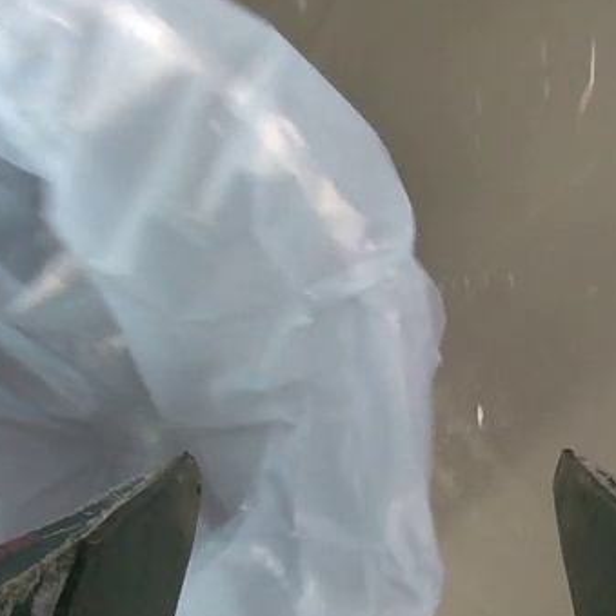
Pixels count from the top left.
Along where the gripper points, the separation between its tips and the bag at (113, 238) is 7 cm.
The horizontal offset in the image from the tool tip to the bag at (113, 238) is 7 cm to the left.
